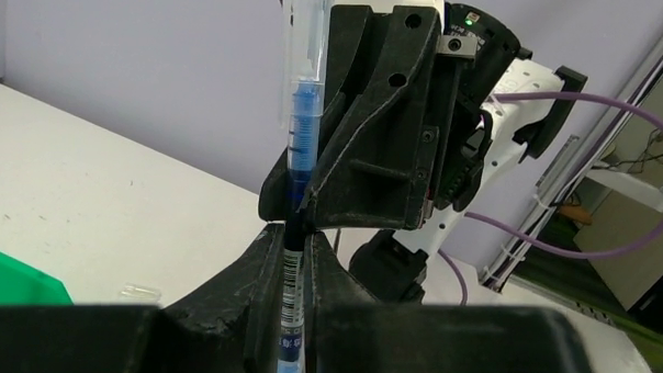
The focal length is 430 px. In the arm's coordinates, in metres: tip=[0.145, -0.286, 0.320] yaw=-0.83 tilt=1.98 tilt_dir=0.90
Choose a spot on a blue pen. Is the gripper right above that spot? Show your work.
Blue pen: pixel (307, 0)
Going straight down, the gripper lands at: (294, 238)
Offset right in the image ≈ -0.021 m, ignoring height (the point only appears right of the landing spot because of the viewpoint)
Offset up in the image ≈ 0.013 m
Image right, in the arm's axes = (cos(yaw), sin(yaw)) = (cos(-0.83), sin(-0.83)) = (0.675, -0.738)
Image up, in the arm's axes = (-sin(yaw), cos(yaw)) = (0.738, 0.675)
Move = offset right × image right + offset up × image up = -0.021 × (0.675, -0.738) + 0.013 × (0.738, 0.675) = (-0.005, 0.024) m
New position = tip + move = (0.145, -0.286) + (-0.005, 0.024) = (0.140, -0.262) m
Length of the move = √((-0.005)² + 0.024²) = 0.025 m
Lined up (within 0.02 m)? 0.025 ≥ 0.02, so no
